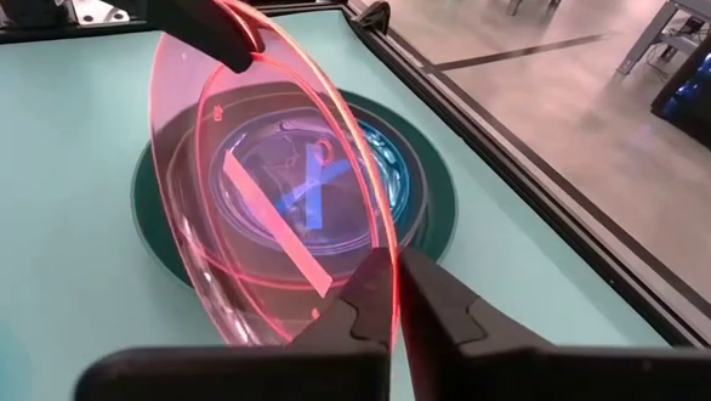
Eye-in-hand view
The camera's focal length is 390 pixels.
Measure the straight-line distance from the surface at column 63, row 41 to the surface at column 592, row 112.
A) 496.4 centimetres
B) 266.3 centimetres
Answer: B
nearer the camera? the surface at column 561, row 111 or the surface at column 438, row 141
A) the surface at column 438, row 141
B) the surface at column 561, row 111
Answer: A
Report the depth value at the surface at column 174, row 133.
A) 128.1 centimetres
B) 67.3 centimetres
C) 35.4 centimetres
D) 18.6 centimetres
Answer: D
